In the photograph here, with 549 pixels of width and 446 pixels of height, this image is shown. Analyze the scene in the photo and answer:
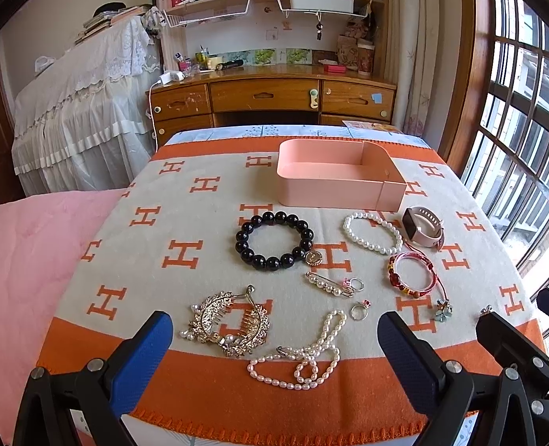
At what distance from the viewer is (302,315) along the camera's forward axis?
21.9cm

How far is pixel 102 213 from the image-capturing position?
56.9cm

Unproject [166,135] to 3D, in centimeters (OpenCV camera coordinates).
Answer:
(-55.7, -46.7, 112.9)

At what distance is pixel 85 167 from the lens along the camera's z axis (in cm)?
113.7

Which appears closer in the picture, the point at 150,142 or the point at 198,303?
the point at 198,303

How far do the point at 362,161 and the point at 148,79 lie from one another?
1.27 metres

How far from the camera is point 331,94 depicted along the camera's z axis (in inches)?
36.80

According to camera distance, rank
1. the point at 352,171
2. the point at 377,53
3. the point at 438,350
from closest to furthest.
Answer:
the point at 438,350, the point at 352,171, the point at 377,53

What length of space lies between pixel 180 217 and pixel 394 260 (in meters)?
0.29

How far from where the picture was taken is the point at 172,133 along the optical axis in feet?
3.67

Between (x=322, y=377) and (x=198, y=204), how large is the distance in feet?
0.94

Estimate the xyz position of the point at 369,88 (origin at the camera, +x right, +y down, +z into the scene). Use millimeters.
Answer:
(406, -592, 885)

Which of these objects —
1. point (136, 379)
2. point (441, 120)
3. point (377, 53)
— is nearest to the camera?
point (136, 379)

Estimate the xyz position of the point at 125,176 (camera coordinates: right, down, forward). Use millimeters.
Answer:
(-847, -284, 1187)

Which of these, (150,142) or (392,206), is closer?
(392,206)

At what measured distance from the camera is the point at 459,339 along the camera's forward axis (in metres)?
0.18

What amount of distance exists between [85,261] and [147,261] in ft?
0.39

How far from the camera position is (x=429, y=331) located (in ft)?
0.63

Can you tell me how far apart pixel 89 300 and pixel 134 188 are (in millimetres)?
238

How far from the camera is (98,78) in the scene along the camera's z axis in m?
0.89

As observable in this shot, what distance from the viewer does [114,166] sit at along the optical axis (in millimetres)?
1147

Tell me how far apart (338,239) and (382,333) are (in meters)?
0.20

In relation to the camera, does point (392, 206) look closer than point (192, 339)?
No
